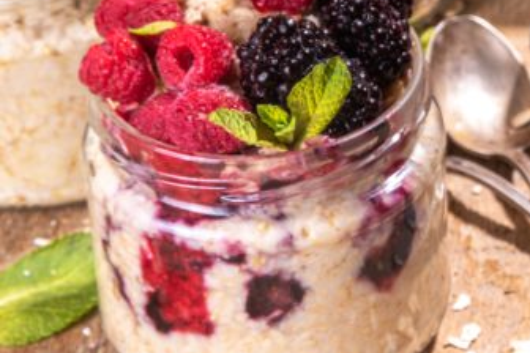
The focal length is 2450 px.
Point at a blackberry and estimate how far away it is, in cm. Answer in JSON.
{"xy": [281, 57], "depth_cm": 59.5}
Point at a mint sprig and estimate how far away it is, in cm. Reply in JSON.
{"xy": [297, 114], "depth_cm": 59.4}
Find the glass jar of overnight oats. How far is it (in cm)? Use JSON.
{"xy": [273, 256], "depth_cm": 59.8}
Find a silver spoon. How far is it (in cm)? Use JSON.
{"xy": [507, 133], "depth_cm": 71.2}
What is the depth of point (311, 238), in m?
0.599
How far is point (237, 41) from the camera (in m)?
0.620
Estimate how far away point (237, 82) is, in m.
0.611
